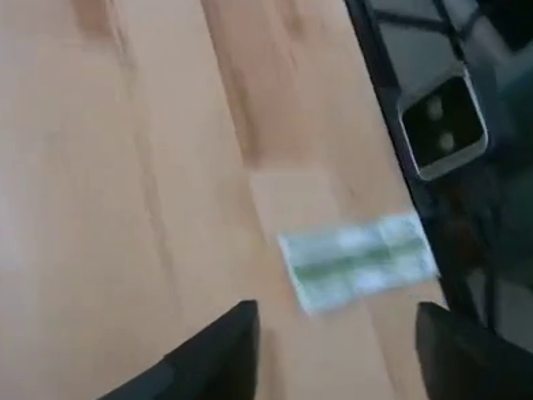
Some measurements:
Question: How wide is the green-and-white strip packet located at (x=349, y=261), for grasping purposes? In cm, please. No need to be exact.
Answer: approximately 3 cm

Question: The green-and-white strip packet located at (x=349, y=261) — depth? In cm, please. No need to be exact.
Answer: approximately 21 cm

